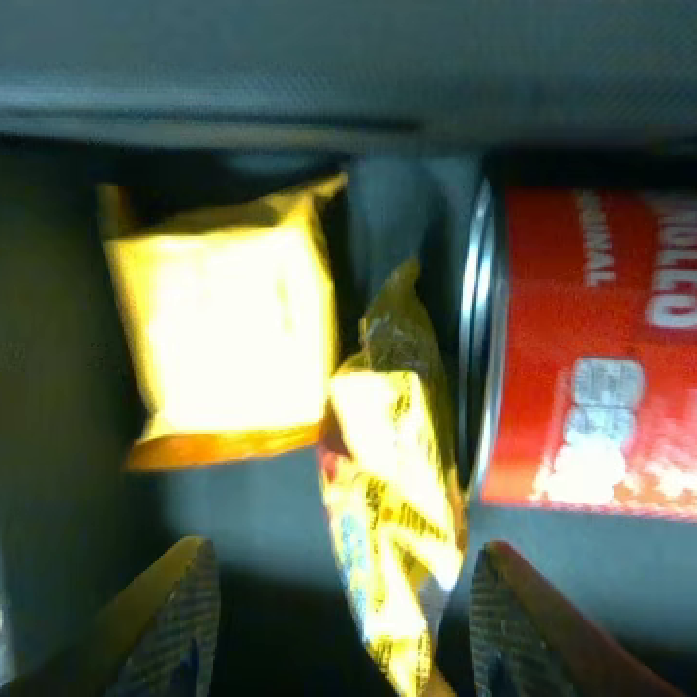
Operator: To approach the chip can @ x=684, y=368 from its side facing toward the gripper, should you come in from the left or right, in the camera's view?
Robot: left
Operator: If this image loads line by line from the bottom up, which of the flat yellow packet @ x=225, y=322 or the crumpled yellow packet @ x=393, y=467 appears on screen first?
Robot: the crumpled yellow packet
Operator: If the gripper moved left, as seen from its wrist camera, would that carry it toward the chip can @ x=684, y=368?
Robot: no
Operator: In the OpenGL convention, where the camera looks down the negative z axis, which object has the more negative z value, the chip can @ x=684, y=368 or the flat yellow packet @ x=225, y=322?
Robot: the flat yellow packet
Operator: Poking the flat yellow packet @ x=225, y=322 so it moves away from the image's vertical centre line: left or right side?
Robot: right
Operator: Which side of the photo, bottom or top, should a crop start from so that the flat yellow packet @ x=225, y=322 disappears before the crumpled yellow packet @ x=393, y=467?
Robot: top
